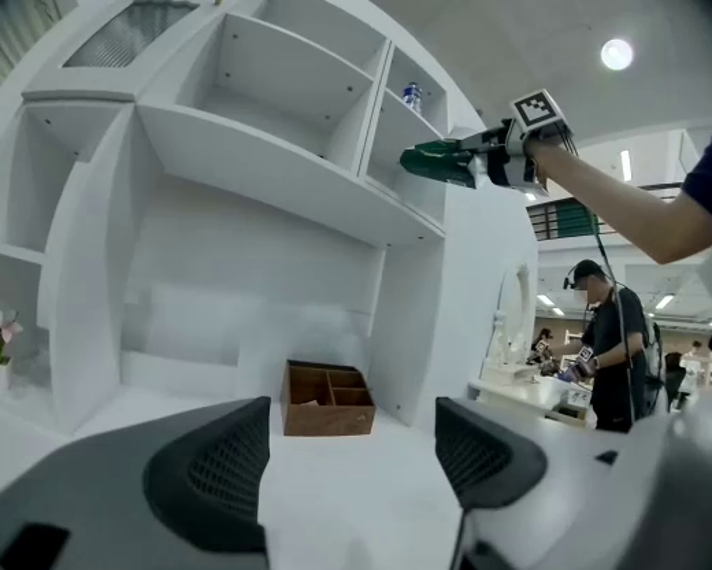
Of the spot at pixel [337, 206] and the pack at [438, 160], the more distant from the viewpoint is the spot at pixel [337, 206].
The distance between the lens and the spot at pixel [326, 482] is 232 mm.
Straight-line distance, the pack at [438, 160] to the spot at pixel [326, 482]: 592 mm.
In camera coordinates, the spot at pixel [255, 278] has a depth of 504 mm.
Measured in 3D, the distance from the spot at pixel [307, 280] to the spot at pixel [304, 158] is 335 mm.
